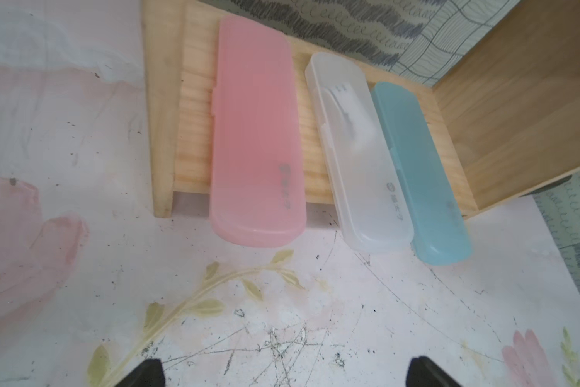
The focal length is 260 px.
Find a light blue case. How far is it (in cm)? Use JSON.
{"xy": [441, 242], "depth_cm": 26.4}
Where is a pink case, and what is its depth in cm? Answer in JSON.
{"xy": [258, 193], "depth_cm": 19.7}
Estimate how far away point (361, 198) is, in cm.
24.1
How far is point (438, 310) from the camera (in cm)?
34.1
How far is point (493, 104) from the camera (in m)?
0.334
